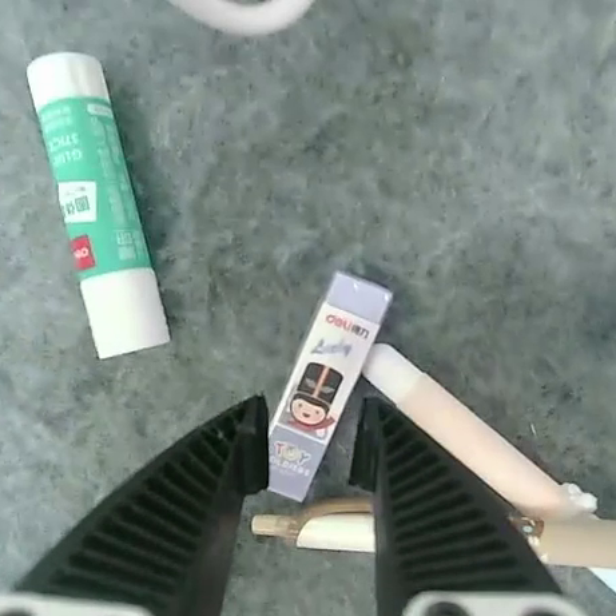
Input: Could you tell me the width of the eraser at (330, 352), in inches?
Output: 0.6
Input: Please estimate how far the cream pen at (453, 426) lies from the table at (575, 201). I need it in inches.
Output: 2.6
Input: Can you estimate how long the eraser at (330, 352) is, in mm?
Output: 60
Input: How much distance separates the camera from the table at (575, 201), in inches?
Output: 6.2
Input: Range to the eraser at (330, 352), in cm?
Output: 15.2
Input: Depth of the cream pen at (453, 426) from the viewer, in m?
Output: 0.157
